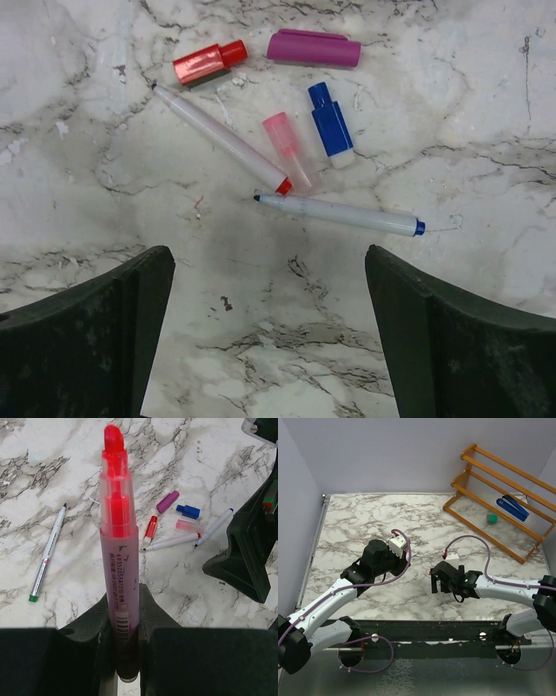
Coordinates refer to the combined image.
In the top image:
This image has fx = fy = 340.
I'm wondering whether the purple cap near column 314, row 48 is less wide than 0.031 meters. True or false?
True
What would the purple cap near column 314, row 48 measure tip to tip (m)? Roughly is fine. Just the number.
0.04
